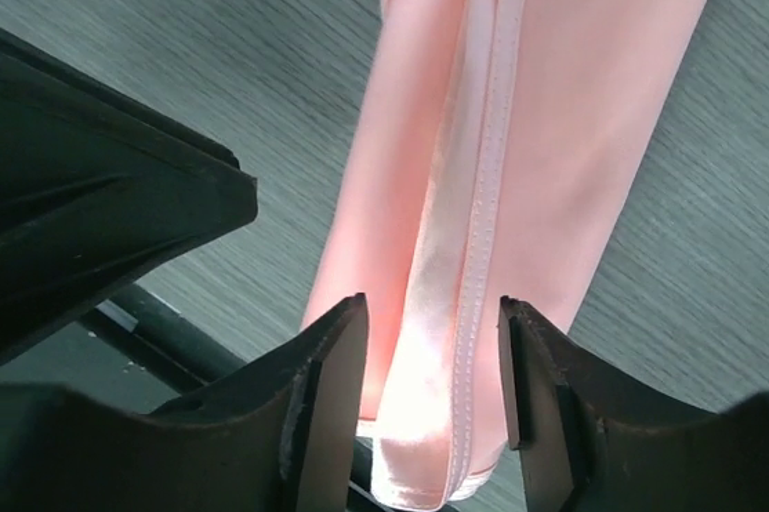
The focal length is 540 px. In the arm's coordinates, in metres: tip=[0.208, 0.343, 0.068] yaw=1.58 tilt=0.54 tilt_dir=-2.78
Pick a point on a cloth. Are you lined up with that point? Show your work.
Cloth: at (534, 35)
Going straight down, the gripper lands at: (452, 274)
Gap right in the picture ~ 0.021 m
Gap up in the picture ~ 0.072 m
Picture right, in the arm's axes = (cos(yaw), sin(yaw)) = (cos(1.58), sin(1.58)) = (-0.009, 1.000)
Picture up, in the arm's axes = (-sin(yaw), cos(yaw)) = (-1.000, -0.009)
Move = gap right * picture right + gap up * picture up = 0.021 * (-0.009, 1.000) + 0.072 * (-1.000, -0.009) = (-0.072, 0.020) m
Goal = tip + move = (0.208, 0.343) + (-0.072, 0.020) = (0.136, 0.363) m
Distance to move = sqrt((-0.072)**2 + 0.020**2) = 0.075 m
Lined up (within 0.02 m)? 0.075 >= 0.02, so no
